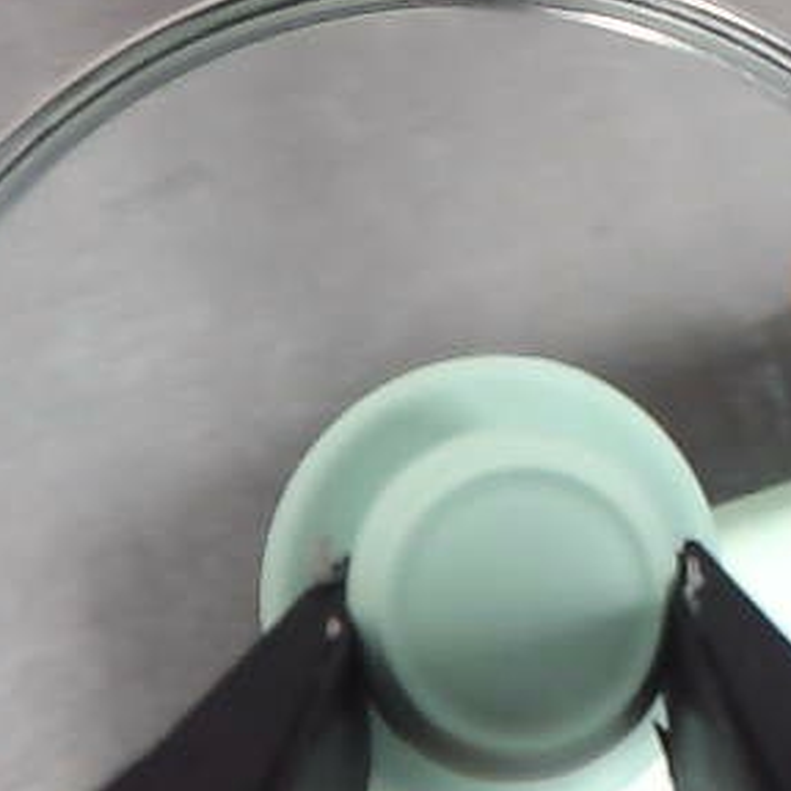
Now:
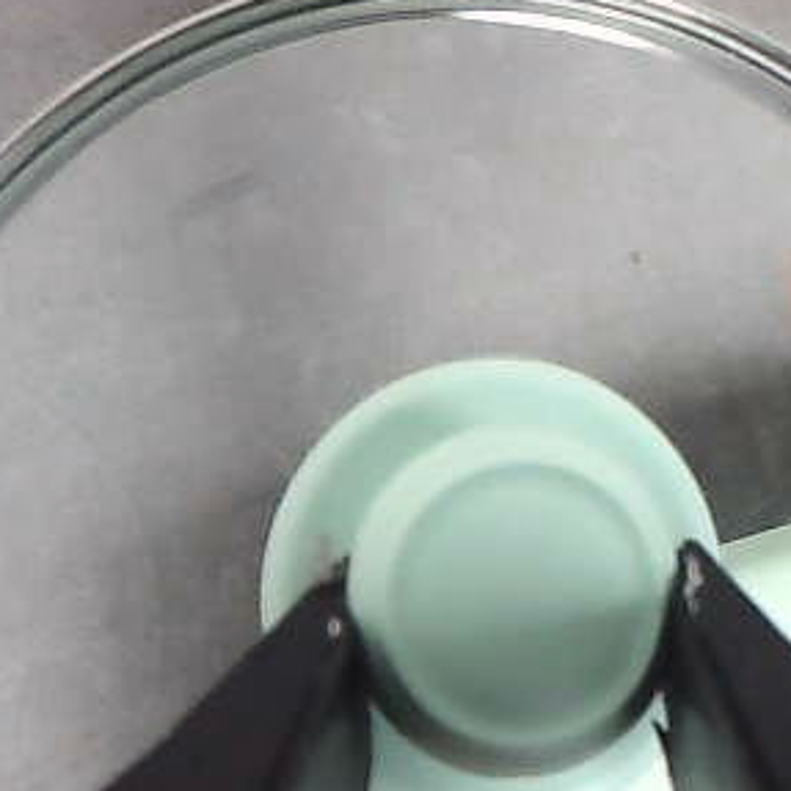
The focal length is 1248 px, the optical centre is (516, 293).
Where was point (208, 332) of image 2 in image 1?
[177, 326]
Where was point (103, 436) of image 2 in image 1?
[80, 434]
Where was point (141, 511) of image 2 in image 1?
[121, 506]
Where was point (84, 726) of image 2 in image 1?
[74, 718]
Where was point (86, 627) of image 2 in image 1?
[72, 621]
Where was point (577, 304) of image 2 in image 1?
[544, 278]
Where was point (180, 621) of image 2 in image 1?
[163, 612]
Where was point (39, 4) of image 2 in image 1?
out of view
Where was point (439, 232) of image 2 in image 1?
[403, 214]
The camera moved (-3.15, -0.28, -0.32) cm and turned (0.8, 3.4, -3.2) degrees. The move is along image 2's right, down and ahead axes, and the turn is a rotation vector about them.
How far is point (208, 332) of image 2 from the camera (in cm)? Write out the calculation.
In image 1: (177, 326)
Lens distortion: small
Without the rotation = (177, 326) rotated by (-0.8, -3.4, 3.2) degrees = (94, 323)
Disparity in x = 94 - 208 = -114 px
Pixels from centre = 94 - 516 = -422 px
Depth = (focal length * move right - pixels from centre * move ahead) / disparity = (1248 * (-3.15) - (-422) * (-0.32)) / (-114) = (-3931.2 - 135.04) / (-114) = -4066.24 / (-114) = 35.7 cm
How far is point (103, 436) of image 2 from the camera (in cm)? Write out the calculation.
In image 1: (80, 434)
Lens distortion: small
Without the rotation = (80, 434) rotated by (-0.8, -3.4, 3.2) degrees = (-14, 428)
Disparity in x = -14 - 103 = -117 px
Pixels from centre = -14 - 516 = -530 px
Depth = (focal length * move right - pixels from centre * move ahead) / disparity = (1248 * (-3.15) - (-530) * (-0.32)) / (-117) = (-3931.2 - 169.6) / (-117) = -4100.8 / (-117) = 35.0 cm
